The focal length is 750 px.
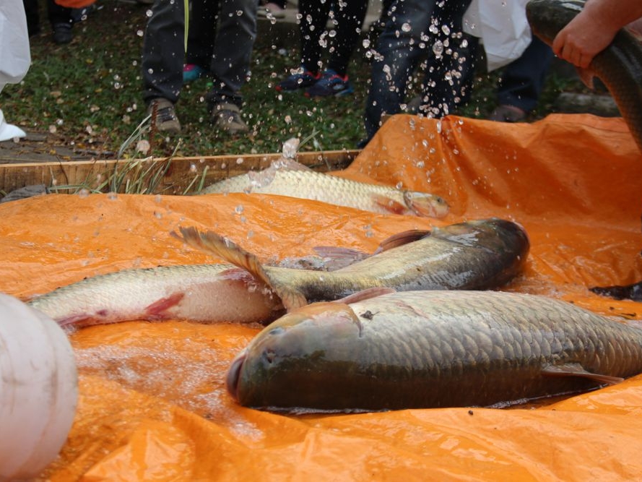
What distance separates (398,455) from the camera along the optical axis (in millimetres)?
1528

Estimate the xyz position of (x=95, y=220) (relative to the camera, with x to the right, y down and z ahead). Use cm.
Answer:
(-101, -9, 339)

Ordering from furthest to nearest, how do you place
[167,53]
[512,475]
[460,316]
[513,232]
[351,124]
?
[351,124] → [167,53] → [513,232] → [460,316] → [512,475]

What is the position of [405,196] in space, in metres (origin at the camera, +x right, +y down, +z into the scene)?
(0.51, -0.27, 4.48)

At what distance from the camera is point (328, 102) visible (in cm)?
806

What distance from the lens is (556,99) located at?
26.8 ft

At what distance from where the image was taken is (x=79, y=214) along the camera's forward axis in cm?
340

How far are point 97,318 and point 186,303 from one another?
0.29 metres

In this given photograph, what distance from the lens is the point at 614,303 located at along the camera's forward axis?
3.19 meters

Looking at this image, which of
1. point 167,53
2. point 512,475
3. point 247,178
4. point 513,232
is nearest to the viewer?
point 512,475

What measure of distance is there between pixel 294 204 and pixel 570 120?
1904 millimetres

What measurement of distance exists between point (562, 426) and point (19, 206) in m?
2.68

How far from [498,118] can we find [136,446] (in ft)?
17.5

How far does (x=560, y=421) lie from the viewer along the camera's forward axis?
1728mm

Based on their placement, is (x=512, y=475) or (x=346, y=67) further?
(x=346, y=67)

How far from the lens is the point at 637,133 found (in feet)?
12.7

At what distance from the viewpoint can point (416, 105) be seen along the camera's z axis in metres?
6.72

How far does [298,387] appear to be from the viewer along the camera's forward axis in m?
1.81

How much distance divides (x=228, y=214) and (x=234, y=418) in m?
2.00

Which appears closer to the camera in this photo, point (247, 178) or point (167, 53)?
point (247, 178)

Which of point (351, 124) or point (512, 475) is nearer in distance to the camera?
point (512, 475)

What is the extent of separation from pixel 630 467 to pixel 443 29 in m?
5.09

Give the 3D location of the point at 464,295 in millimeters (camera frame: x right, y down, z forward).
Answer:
(425, 162, 2206)
